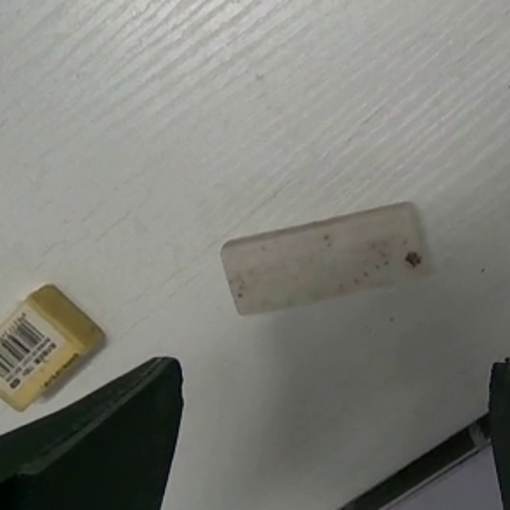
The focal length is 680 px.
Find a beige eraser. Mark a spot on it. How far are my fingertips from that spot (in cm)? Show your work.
Where the fingertips would meet: at (331, 376), depth ≈ 14.9 cm
Beige eraser: at (47, 335), depth ≈ 19.3 cm
Forward = object depth − fingertip depth = 19.3 − 14.9 = 4.4 cm
Right of the fingertips ≈ -8.3 cm
Down from the fingertips ≈ -0.7 cm
Distance = √(forward² + right² + down²) = √(4.4² + (-8.3)² + (-0.7)²) = 9.4 cm
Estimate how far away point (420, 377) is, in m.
0.21
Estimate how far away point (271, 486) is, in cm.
22.3
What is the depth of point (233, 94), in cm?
18.4
